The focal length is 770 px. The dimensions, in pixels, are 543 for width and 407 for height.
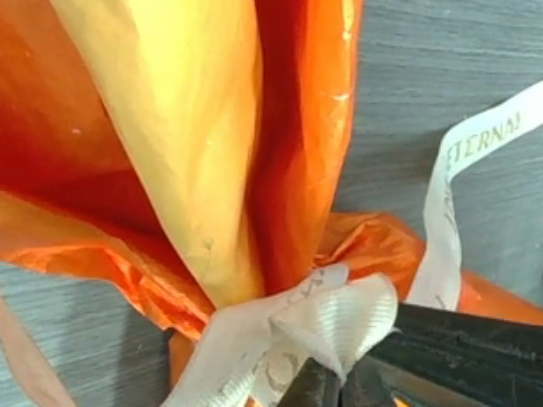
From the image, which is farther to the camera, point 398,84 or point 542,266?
point 542,266

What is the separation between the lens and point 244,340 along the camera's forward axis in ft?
0.498

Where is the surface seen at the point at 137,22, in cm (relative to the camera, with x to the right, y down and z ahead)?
(-1.8, -2.4, 10.7)

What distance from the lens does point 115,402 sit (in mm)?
238

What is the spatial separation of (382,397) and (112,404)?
0.479 ft

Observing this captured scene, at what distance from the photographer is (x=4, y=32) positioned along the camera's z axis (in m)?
0.162

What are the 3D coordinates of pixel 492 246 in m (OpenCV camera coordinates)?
(0.115, 0.022, 0.387)

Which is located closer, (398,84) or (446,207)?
(398,84)

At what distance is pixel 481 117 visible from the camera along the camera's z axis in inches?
12.70

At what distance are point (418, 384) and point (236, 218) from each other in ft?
0.164

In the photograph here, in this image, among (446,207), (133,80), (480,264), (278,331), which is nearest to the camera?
(133,80)

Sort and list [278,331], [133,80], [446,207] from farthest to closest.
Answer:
[446,207] → [278,331] → [133,80]

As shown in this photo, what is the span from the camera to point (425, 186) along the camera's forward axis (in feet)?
1.035

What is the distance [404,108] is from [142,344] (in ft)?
0.415

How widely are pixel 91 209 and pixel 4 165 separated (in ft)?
0.066

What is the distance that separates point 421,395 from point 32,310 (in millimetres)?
106

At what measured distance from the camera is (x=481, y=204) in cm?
35.9

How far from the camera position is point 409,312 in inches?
6.19

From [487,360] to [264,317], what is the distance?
0.147 ft

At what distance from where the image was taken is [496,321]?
15.0cm

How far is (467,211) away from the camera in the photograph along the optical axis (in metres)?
0.352

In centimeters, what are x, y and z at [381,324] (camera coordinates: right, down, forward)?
(2.1, 2.3, 14.1)
